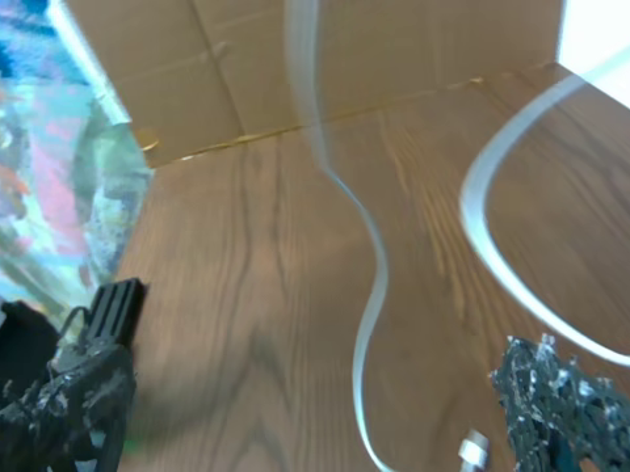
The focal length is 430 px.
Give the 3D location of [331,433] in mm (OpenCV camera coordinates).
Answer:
(15, 178, 383)

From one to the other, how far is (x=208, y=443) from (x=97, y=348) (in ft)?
0.611

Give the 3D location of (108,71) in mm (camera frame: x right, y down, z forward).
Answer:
(-375, -299, 760)

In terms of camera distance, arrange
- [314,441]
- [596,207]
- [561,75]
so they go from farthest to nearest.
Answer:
[561,75], [596,207], [314,441]

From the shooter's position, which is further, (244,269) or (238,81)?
(238,81)

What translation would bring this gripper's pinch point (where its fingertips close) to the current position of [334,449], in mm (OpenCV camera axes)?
(19, 152, 277)

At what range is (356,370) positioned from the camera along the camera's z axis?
16.67 inches

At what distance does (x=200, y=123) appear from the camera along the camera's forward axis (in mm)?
836

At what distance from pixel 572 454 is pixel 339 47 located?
0.777 meters

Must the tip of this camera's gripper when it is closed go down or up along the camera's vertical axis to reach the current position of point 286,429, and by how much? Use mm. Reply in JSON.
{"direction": "down", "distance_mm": 145}

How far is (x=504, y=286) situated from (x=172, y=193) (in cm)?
58.1

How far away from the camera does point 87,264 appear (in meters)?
1.050

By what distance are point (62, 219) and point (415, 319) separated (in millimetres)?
865

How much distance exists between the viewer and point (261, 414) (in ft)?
1.351

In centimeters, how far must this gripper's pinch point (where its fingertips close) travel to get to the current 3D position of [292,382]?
35.5

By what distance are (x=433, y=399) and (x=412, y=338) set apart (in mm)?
66

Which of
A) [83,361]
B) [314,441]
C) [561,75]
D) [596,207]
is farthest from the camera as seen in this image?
[561,75]

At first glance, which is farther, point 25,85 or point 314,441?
point 25,85

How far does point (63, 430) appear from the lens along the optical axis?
0.231 feet

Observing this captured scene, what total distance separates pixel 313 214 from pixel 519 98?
41.9 cm

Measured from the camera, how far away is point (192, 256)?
62.5 cm

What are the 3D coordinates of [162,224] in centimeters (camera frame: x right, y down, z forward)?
(-25.6, -1.9, 70.7)

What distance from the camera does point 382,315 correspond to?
18.29 inches

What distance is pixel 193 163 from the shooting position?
84.9 cm

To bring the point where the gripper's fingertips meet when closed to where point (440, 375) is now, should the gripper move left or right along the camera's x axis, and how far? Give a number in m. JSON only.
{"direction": "right", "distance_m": 0.119}

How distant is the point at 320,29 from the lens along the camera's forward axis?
2.417 ft
